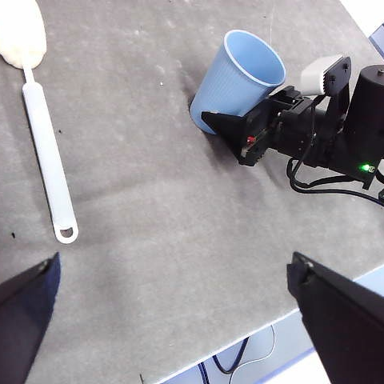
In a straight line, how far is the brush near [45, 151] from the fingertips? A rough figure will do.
0.24 metres

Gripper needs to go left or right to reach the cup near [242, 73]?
right

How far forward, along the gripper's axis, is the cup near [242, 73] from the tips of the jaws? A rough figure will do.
0.26 metres

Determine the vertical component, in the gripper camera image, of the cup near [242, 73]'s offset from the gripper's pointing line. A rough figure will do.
up by 0.06 metres

